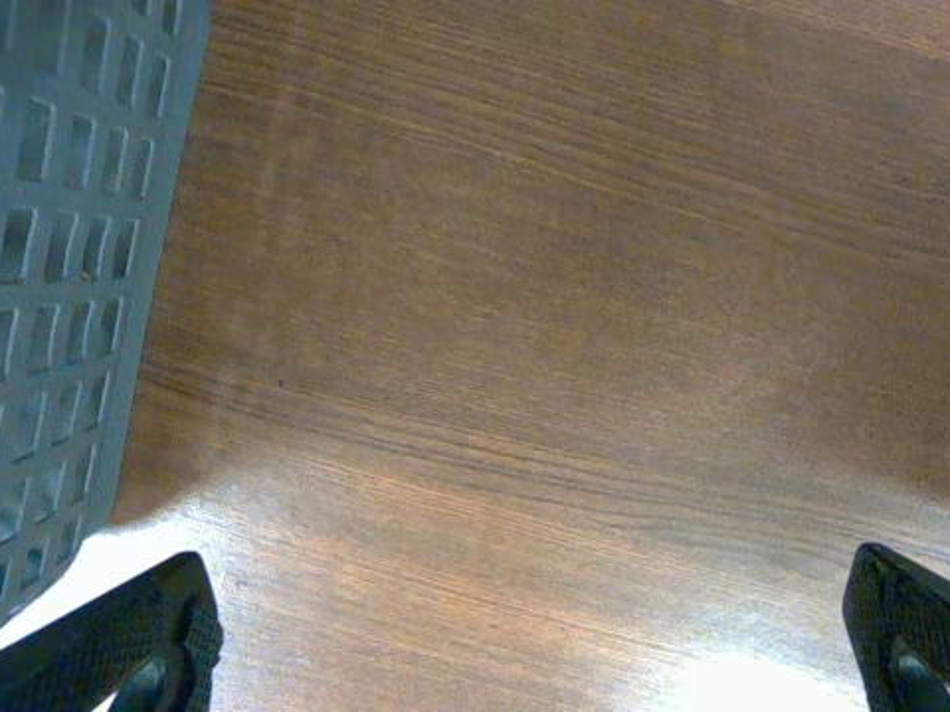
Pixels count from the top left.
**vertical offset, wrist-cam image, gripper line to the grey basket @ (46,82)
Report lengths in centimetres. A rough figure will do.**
6 centimeters up in the tool frame.

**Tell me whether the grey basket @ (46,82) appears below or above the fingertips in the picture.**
The grey basket @ (46,82) appears above the fingertips in the picture.

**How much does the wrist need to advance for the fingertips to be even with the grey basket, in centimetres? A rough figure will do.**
The grey basket: 17 centimeters.

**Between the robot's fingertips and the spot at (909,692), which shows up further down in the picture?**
In the picture, the spot at (909,692) appears further down.

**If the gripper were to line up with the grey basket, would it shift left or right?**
Confirmed: left.

